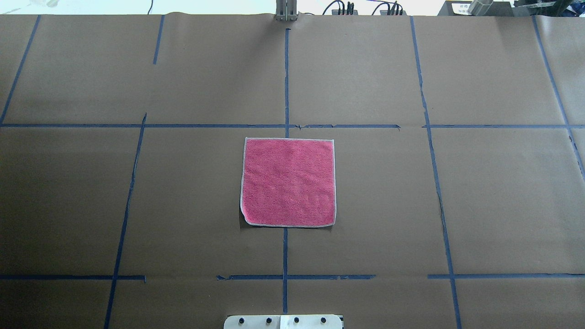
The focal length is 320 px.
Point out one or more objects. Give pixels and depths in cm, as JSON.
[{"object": "aluminium frame post", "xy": [286, 9], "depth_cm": 99.0}, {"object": "metal cylinder weight", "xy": [477, 7], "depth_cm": 107.8}]
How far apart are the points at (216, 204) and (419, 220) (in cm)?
51.6
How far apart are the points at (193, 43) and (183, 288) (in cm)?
71.2
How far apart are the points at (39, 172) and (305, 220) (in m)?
0.711
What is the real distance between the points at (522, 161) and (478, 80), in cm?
26.7
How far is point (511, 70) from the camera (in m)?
0.974
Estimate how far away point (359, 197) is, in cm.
82.7
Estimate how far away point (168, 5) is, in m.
1.191
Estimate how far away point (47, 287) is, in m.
0.739
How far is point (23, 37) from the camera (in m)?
0.994
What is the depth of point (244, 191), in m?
0.826
